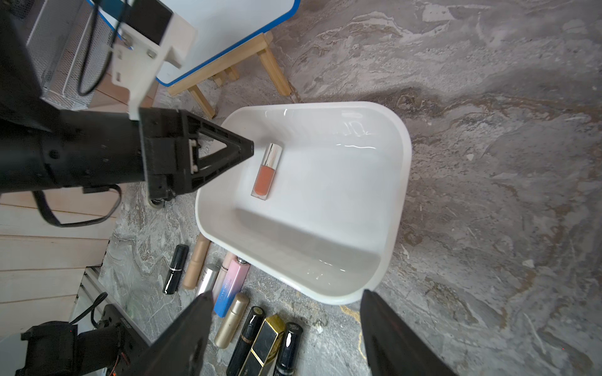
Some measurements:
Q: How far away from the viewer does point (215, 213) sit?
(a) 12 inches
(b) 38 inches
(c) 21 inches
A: (a) 12 inches
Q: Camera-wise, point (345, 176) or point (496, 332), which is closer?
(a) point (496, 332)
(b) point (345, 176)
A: (a) point (496, 332)
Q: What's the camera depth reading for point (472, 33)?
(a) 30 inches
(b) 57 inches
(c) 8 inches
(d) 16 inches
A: (c) 8 inches
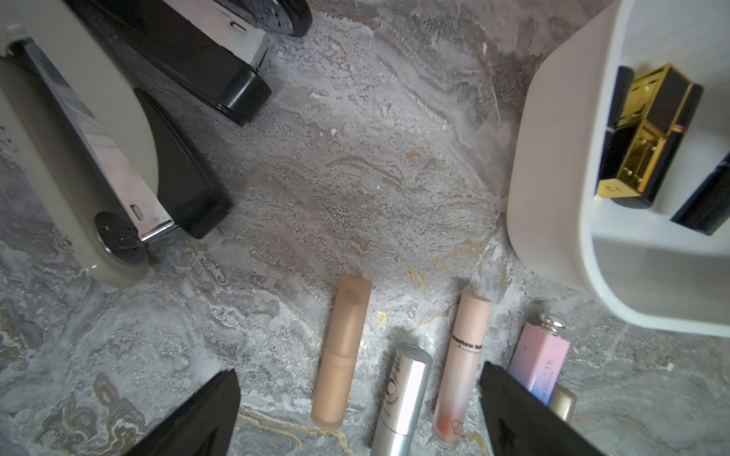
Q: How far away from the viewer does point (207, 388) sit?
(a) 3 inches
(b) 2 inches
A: (a) 3 inches
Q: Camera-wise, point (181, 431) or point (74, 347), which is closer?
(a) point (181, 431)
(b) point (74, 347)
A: (a) point (181, 431)
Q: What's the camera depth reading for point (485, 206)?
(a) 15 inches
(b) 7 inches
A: (b) 7 inches
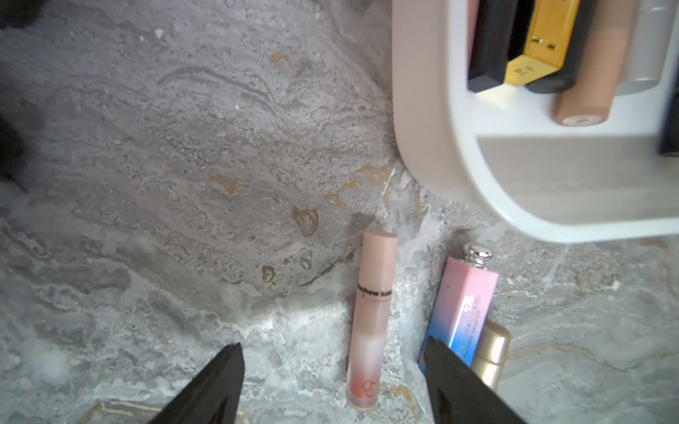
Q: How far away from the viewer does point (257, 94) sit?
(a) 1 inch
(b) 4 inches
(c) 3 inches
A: (b) 4 inches
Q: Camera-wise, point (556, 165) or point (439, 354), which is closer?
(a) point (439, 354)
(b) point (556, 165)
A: (a) point (439, 354)
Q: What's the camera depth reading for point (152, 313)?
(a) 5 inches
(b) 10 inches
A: (a) 5 inches
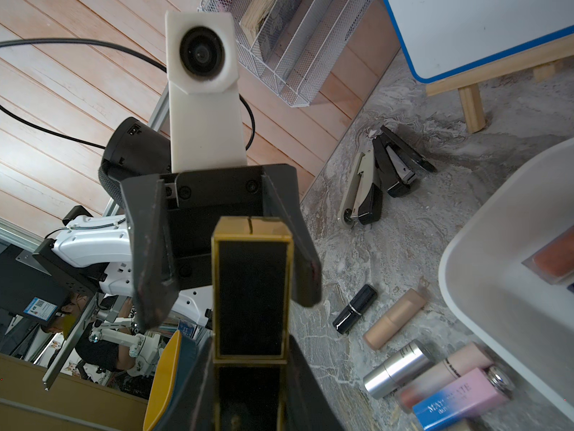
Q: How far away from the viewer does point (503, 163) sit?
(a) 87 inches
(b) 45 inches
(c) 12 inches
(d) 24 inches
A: (c) 12 inches
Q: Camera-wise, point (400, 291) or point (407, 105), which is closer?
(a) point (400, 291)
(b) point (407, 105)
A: (a) point (400, 291)
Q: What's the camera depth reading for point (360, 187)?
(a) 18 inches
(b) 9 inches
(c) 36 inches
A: (a) 18 inches
